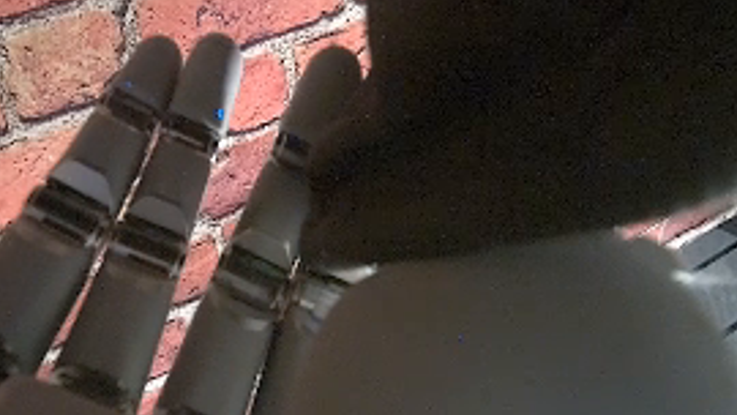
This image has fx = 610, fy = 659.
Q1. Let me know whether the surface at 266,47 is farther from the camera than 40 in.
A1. No

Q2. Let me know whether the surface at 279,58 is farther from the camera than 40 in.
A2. No

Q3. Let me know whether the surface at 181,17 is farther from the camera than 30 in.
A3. No

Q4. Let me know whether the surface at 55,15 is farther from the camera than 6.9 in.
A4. Yes

